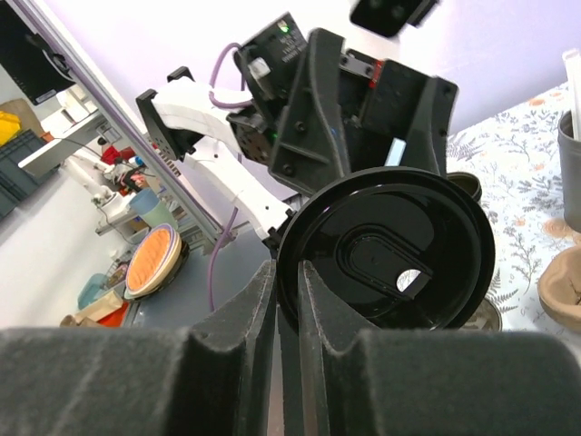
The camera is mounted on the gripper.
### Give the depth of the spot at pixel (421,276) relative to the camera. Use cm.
16.0 cm.

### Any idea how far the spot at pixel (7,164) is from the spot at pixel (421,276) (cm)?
302.6 cm.

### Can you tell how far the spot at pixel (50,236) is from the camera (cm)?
256.9 cm.

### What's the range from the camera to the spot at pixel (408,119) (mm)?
262 mm.

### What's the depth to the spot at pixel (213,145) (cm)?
58.3 cm.

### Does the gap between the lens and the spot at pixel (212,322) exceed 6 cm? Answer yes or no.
Yes.

